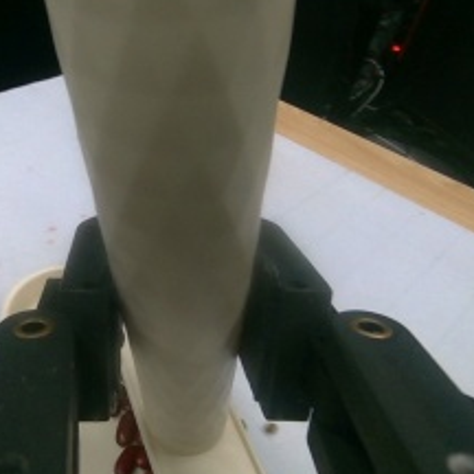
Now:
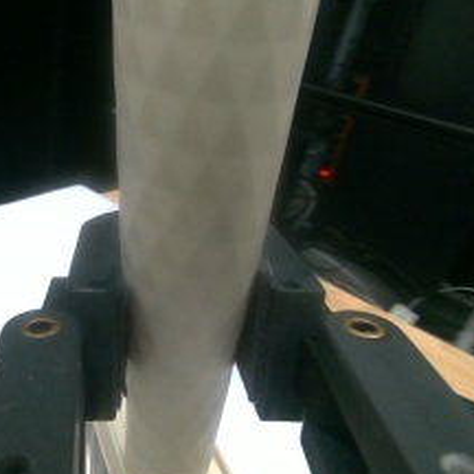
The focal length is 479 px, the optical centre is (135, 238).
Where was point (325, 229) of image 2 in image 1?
[392, 113]
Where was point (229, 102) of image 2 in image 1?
moved
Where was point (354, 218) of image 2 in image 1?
[427, 99]
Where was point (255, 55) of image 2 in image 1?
moved
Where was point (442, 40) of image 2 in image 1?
out of view
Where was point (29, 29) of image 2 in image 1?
out of view
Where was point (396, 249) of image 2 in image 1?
[473, 132]
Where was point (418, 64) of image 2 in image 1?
out of view
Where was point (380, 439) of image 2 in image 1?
on the gripper
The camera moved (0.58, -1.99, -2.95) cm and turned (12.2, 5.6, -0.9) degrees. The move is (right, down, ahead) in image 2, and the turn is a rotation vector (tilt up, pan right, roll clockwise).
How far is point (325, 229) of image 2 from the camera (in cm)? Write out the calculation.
Same point in image 1: (392, 113)
Lens distortion: small
With the camera's turn undone = (392, 113) rotated by (-12.2, -5.6, 0.9) degrees = (329, 224)
Shift in y = 224 − 229 = -5 px, too small to triangulate
Depth ≈ 190.2 cm
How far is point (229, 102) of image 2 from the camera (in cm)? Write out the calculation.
Same point in image 1: it moved, so can't triangulate
Depth ≈ 5.9 cm
